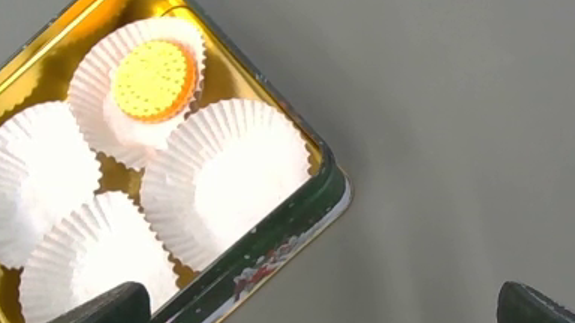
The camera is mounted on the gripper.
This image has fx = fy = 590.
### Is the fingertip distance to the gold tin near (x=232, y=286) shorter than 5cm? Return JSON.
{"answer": false}

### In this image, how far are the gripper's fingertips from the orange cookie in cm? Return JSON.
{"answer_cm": 22.3}

